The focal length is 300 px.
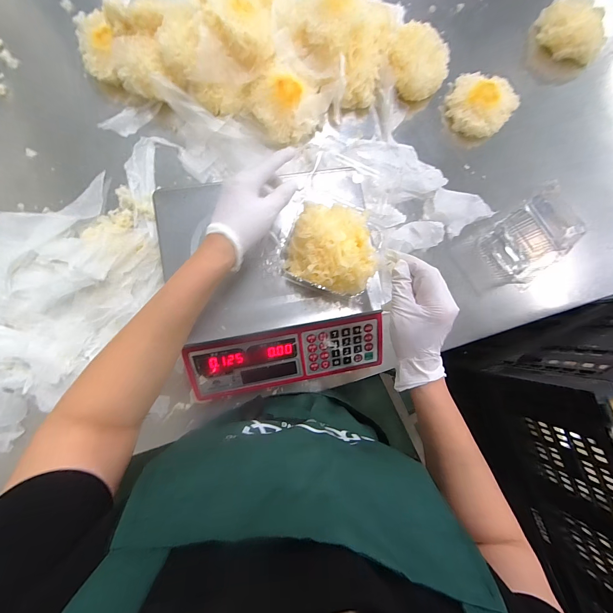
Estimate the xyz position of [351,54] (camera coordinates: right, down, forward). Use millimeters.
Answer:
(79, -444, 522)

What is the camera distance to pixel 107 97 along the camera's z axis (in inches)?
20.72

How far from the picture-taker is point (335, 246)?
1.179 feet

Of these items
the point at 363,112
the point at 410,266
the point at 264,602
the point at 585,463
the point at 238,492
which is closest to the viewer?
the point at 264,602

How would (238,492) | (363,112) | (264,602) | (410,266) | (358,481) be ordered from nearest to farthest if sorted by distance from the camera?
(264,602), (238,492), (358,481), (410,266), (363,112)

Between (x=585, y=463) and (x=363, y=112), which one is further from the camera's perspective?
(x=363, y=112)

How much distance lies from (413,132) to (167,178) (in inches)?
18.96

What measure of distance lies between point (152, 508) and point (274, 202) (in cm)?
28.5

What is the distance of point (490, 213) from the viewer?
0.59m

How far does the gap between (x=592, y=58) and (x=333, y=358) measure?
0.90 meters

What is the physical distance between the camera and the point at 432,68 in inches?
22.07

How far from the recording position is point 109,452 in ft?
0.85

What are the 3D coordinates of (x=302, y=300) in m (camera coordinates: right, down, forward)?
(-0.006, -0.008, 0.412)

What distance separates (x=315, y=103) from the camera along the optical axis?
53.9cm

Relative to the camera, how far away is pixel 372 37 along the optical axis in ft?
1.81

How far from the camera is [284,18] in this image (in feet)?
1.72

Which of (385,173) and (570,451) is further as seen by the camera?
(385,173)

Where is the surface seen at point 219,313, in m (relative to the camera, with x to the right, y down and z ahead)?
(-0.116, 0.009, 0.396)

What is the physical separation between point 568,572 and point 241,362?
0.68m

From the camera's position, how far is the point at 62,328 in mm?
456

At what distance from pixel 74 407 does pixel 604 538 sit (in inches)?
27.71

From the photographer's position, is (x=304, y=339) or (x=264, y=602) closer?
(x=264, y=602)

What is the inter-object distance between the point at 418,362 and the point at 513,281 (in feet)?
1.31
